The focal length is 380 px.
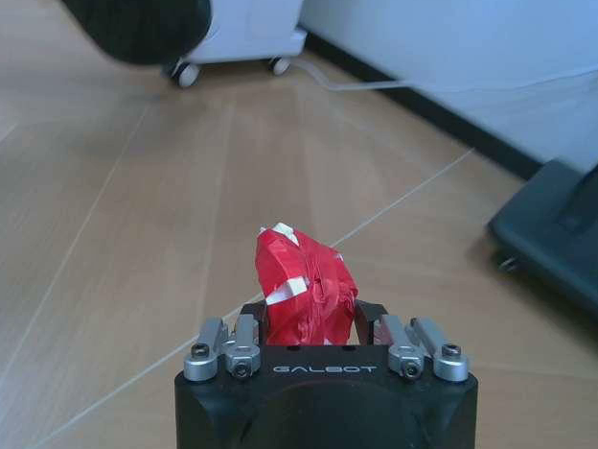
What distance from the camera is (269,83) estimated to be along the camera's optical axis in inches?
36.13

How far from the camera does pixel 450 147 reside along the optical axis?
2.998ft

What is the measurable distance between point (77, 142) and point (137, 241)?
0.22 m

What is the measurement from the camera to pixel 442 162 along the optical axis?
0.84 m

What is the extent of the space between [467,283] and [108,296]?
0.49 m

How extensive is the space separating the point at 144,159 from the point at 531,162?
0.82 m

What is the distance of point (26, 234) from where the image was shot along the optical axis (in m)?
0.40

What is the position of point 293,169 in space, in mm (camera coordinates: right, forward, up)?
(-10, 666, 98)

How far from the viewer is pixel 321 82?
1.00 metres

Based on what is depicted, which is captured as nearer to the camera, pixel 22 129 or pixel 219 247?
pixel 219 247

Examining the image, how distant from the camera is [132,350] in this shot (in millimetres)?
346

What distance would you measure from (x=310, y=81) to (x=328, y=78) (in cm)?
5.6

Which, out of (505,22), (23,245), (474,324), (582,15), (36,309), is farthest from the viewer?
(505,22)

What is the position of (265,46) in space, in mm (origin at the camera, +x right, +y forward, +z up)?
(-72, 809, 386)

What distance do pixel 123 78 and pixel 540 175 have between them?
0.84 meters

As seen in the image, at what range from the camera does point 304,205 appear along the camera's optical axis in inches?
23.39

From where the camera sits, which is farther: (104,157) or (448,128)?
(448,128)

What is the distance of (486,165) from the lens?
0.90m

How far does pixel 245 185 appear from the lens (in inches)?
23.18

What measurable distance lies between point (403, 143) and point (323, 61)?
1.324 feet

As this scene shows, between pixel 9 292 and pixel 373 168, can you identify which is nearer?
pixel 9 292

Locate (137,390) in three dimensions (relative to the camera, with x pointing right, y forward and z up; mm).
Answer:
(-142, 324, -147)

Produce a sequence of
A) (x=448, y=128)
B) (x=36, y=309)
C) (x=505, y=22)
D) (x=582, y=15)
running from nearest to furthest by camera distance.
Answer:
(x=36, y=309)
(x=582, y=15)
(x=505, y=22)
(x=448, y=128)
